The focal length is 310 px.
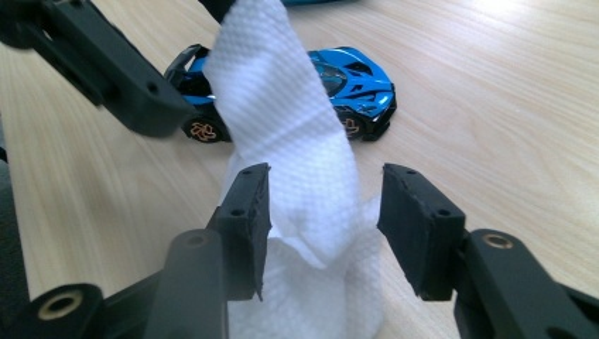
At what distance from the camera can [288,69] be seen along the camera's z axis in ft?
0.384

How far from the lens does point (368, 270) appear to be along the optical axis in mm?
114

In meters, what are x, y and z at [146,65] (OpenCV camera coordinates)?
(-0.042, -0.029, 0.085)

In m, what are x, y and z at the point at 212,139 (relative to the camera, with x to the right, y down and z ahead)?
(-0.058, -0.020, 0.204)

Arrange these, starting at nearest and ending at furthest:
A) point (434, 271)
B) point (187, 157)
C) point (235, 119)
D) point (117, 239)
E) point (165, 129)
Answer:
point (434, 271), point (165, 129), point (235, 119), point (117, 239), point (187, 157)

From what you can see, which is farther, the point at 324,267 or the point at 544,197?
the point at 544,197

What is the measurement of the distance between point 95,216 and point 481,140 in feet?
0.763

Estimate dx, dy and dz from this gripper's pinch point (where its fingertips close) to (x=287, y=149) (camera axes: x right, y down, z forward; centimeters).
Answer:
(-1.4, -1.5, 1.3)

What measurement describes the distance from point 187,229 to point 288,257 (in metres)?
0.088

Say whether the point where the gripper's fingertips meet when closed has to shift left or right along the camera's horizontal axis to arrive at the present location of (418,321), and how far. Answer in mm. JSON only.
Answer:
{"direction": "right", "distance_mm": 41}

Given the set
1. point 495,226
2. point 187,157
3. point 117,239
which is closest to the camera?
point 495,226

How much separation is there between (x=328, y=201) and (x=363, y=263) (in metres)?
0.029

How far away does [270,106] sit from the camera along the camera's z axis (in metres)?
0.120

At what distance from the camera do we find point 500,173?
164mm

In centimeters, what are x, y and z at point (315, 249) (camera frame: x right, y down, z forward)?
(0.5, 2.7, 10.2)

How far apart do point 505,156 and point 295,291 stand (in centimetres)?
14.4

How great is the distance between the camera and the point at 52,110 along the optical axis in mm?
256

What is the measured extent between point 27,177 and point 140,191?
9.2 cm

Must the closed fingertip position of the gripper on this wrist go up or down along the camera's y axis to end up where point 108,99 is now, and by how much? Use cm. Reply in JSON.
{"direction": "up", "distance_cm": 2.6}

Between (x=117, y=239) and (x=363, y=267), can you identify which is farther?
(x=117, y=239)

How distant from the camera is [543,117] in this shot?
183mm

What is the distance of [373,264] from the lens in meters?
0.116

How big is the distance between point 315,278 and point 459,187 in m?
0.104

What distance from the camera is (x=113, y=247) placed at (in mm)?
167

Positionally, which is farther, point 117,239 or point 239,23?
point 117,239

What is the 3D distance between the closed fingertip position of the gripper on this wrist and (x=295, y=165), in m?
0.016

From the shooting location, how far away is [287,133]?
0.125m
